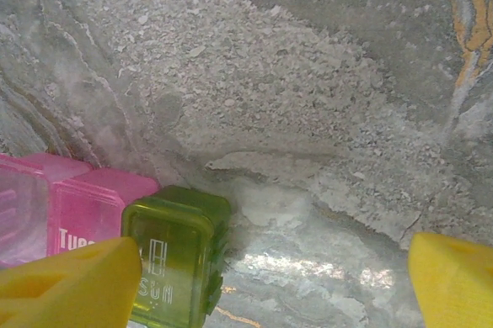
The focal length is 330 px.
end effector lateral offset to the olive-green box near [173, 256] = 30 millimeters to the left
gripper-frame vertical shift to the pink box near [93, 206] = 4 millimeters up
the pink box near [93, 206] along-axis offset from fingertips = 14 millimeters
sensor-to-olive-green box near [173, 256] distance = 96 millimeters
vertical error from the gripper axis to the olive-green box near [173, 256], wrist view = 4 millimeters down
